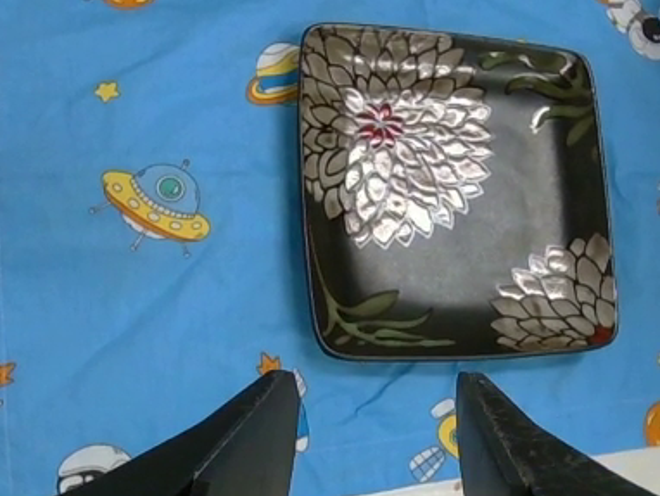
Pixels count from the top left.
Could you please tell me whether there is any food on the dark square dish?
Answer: No, it's empty.
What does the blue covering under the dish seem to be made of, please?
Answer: It seems to be made of fabric.
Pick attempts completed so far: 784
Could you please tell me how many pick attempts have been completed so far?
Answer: 784 pick attempts
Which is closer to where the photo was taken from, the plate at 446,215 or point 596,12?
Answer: the plate at 446,215
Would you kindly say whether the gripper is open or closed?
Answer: The gripper is open.
